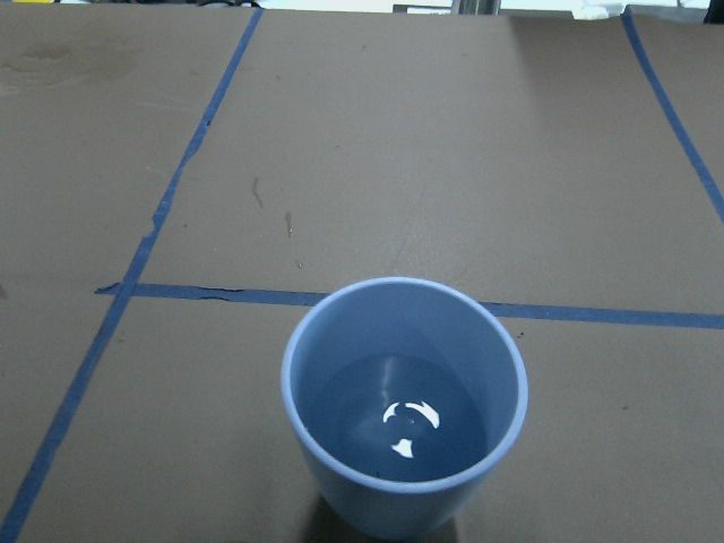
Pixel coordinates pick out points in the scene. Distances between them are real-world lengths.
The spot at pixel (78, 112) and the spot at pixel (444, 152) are 31.8 cm apart.
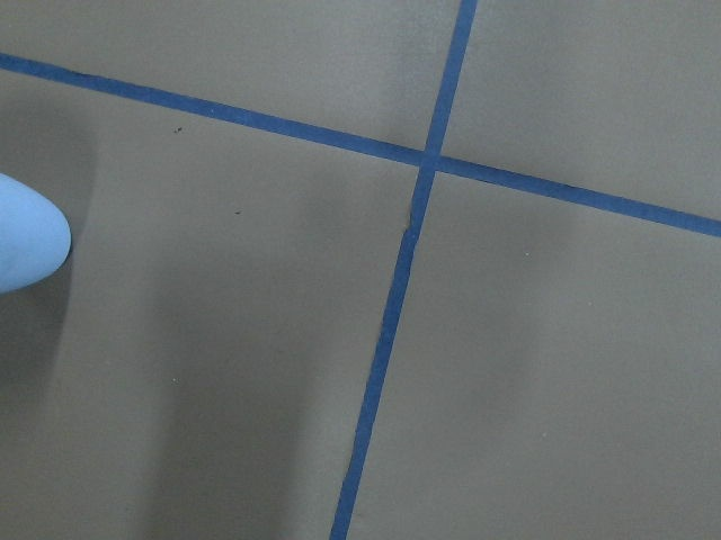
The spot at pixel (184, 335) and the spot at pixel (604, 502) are 28.4 cm apart.
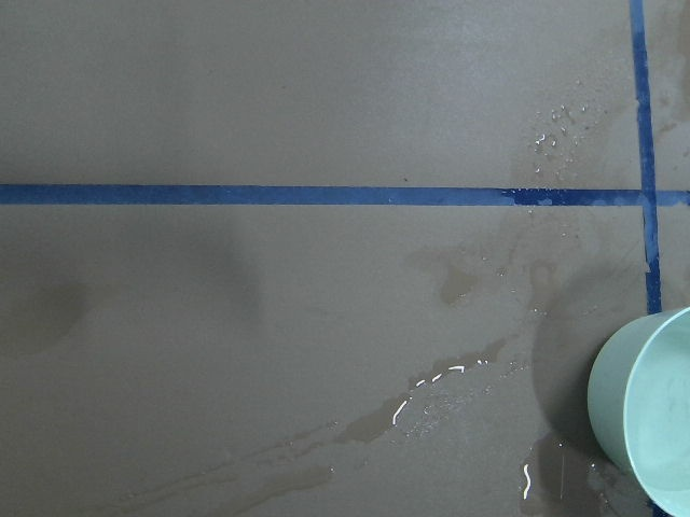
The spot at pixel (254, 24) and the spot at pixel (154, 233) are 12.3 cm apart.
